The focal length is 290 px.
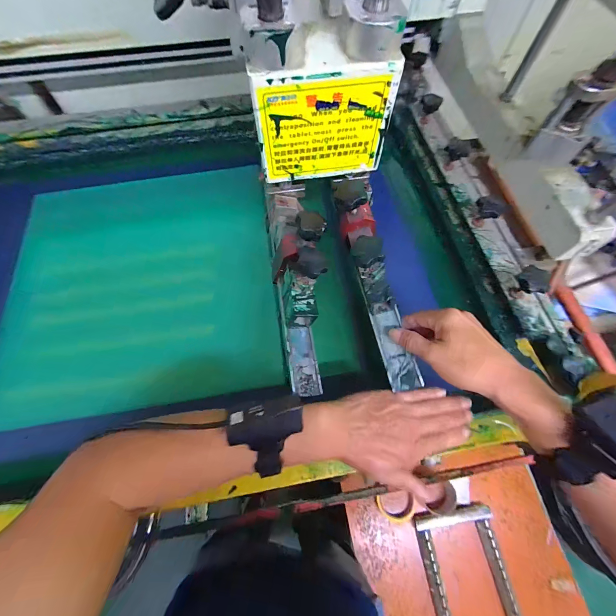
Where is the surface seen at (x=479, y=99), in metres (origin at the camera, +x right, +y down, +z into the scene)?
(0.352, -0.430, 0.596)

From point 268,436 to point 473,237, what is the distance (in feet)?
1.677

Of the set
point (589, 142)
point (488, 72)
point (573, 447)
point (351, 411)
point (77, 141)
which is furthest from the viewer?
point (77, 141)

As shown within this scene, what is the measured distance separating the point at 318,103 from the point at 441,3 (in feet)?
2.043

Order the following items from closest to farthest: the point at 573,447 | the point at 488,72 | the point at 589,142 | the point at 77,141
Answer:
the point at 573,447 → the point at 589,142 → the point at 488,72 → the point at 77,141

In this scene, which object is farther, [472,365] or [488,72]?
[488,72]

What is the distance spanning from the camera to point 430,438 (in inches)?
12.78

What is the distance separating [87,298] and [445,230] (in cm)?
76.0

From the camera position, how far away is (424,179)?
64.7cm

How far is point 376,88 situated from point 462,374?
280mm

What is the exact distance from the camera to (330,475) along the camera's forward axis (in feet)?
1.238

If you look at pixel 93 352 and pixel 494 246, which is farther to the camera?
pixel 93 352

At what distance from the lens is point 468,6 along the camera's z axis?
0.610m

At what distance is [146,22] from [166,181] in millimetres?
320

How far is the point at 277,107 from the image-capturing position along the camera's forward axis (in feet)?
0.858

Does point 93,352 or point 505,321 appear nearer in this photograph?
point 505,321

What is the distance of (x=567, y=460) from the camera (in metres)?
0.239

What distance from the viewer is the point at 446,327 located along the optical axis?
30.3 cm

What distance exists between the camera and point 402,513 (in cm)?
68.5

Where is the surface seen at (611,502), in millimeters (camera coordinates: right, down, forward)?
(247, 158, 236)

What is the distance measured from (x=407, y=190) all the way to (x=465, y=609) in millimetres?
936

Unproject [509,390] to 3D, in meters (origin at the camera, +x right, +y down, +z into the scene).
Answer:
(0.185, 0.076, 0.266)

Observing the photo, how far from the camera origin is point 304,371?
0.353 metres
